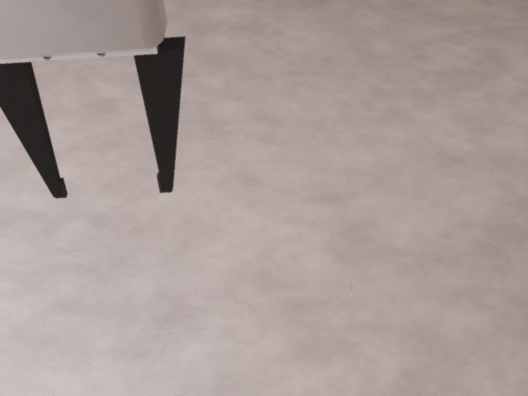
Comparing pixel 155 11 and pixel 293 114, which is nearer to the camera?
pixel 155 11

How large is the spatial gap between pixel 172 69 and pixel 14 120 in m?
0.114

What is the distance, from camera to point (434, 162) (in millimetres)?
1313

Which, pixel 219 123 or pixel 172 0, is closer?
pixel 219 123

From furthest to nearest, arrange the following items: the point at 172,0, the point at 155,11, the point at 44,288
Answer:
the point at 172,0
the point at 44,288
the point at 155,11

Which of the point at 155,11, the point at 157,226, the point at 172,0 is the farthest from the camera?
the point at 172,0

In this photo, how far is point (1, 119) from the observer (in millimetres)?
1374

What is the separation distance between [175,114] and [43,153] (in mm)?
97

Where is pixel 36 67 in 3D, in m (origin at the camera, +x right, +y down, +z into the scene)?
(-0.279, -0.161, 1.498)

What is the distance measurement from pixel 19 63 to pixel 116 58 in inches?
30.33

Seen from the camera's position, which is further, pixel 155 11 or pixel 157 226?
pixel 157 226

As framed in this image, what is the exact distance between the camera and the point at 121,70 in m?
1.497

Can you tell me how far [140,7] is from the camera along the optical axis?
718 mm

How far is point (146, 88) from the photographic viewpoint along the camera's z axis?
0.772m

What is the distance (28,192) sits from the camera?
1.233 m

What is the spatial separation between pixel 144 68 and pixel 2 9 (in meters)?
0.095

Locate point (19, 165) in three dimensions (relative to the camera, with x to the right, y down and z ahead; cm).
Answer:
(-25.7, -3.4, 128.2)

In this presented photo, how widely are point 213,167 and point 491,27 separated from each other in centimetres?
55.0

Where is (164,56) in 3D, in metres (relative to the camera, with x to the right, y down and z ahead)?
(-0.061, -0.087, 0.754)

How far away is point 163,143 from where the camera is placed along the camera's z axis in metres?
0.802

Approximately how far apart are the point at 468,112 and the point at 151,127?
70.4 centimetres

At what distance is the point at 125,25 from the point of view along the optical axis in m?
0.726

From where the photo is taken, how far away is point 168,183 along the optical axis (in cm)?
82.6
